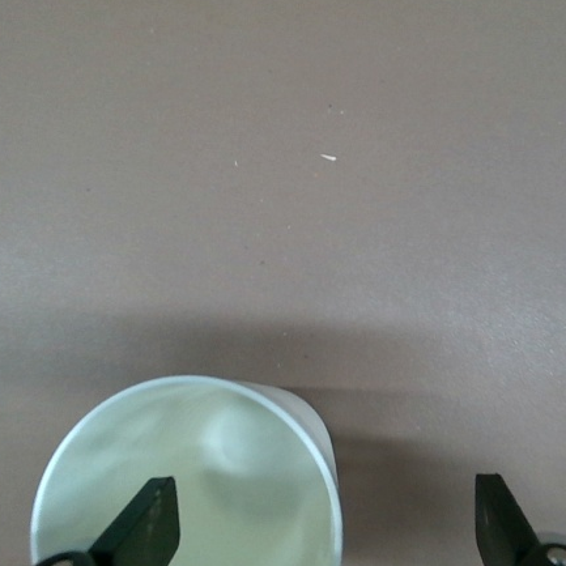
From the fingertips, the distance to the cup comes to 50 mm.
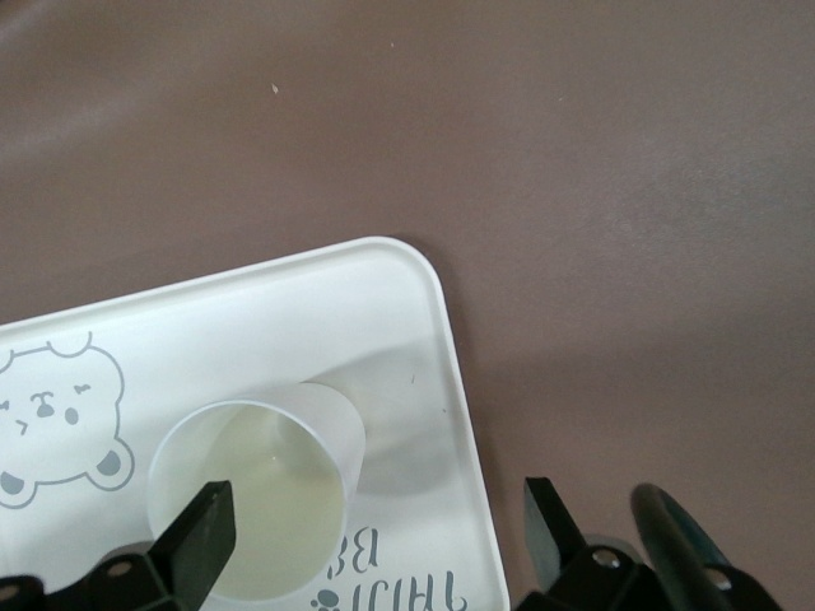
From the fingertips, the distance to the tray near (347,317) comes to 108 mm.
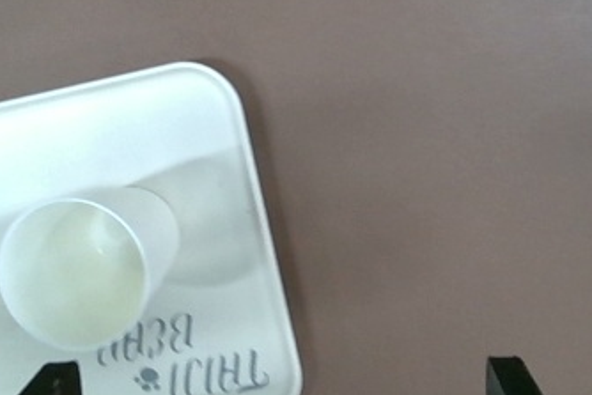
From the fingertips, the distance to the cup near (85,259) comes to 279 mm.
